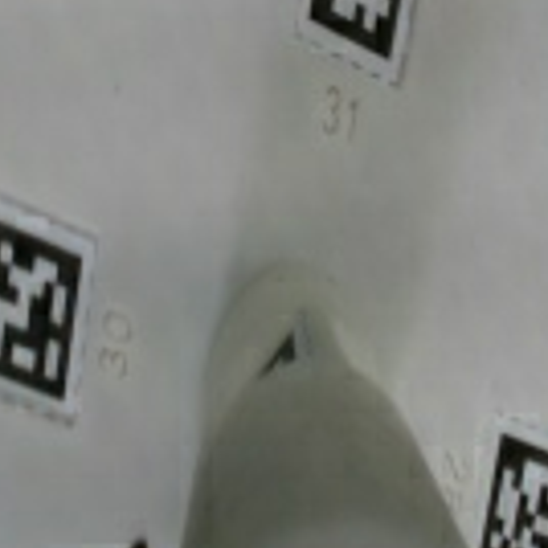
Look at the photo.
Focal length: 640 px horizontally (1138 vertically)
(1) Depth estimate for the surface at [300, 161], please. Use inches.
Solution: ~6.1 in
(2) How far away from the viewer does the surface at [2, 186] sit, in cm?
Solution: ~15.1 cm
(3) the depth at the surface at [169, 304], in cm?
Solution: ~15.7 cm
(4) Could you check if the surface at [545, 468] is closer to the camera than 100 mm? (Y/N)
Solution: N
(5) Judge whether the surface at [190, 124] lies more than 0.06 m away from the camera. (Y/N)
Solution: Y
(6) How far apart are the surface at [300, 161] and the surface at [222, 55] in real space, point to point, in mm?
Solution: ~23 mm
